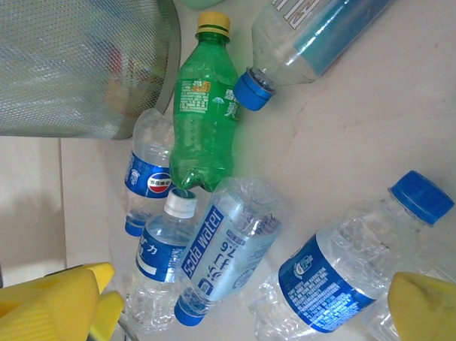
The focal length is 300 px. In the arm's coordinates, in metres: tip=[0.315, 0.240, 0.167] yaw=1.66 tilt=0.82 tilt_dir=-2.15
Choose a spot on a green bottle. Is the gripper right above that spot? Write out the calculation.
Green bottle: pixel (206, 105)
Spot straight below the gripper: (358, 238)
Error right in the picture: about -0.126 m
Error up in the picture: about 0.099 m
Picture right, in the arm's axes = (cos(yaw), sin(yaw)) = (cos(1.66), sin(1.66)) = (-0.089, 0.996)
Picture up, in the arm's axes = (-sin(yaw), cos(yaw)) = (-0.996, -0.089)
Move = error right * picture right + error up * picture up = -0.126 * (-0.089, 0.996) + 0.099 * (-0.996, -0.089) = (-0.087, -0.134) m
New position = tip + move = (0.315, 0.240) + (-0.087, -0.134) = (0.228, 0.106) m
Distance to move = sqrt((-0.087)^2 + (-0.134)^2) = 0.160 m
Lined up (within 0.02 m)? 0.160 >= 0.02, so no
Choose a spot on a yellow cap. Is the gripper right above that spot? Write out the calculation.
Yellow cap: pixel (213, 22)
Spot straight below the gripper: (358, 238)
Error right in the picture: about -0.127 m
Error up in the picture: about 0.174 m
Picture right, in the arm's axes = (cos(yaw), sin(yaw)) = (cos(1.66), sin(1.66)) = (-0.089, 0.996)
Picture up, in the arm's axes = (-sin(yaw), cos(yaw)) = (-0.996, -0.089)
Move = error right * picture right + error up * picture up = -0.127 * (-0.089, 0.996) + 0.174 * (-0.996, -0.089) = (-0.162, -0.142) m
New position = tip + move = (0.315, 0.240) + (-0.162, -0.142) = (0.153, 0.098) m
Distance to move = sqrt((-0.162)^2 + (-0.142)^2) = 0.215 m
Lined up (within 0.02 m)? 0.215 >= 0.02, so no
